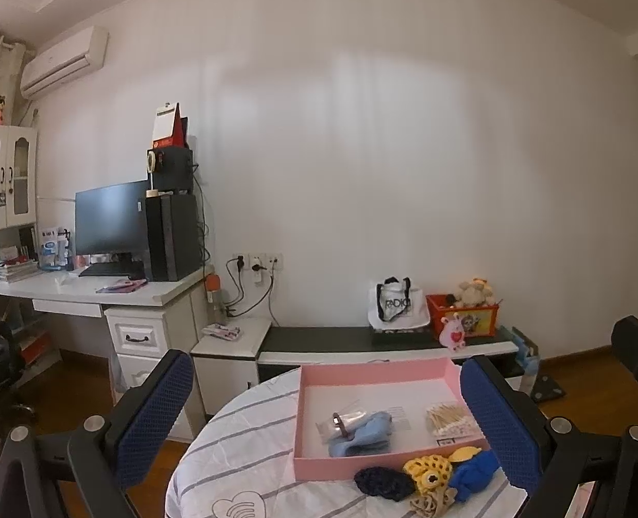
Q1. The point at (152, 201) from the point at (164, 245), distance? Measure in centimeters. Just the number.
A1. 21.4

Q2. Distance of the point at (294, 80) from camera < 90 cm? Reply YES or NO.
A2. NO

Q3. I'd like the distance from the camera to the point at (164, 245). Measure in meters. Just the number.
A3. 1.397

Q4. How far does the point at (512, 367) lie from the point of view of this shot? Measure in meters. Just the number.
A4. 1.337

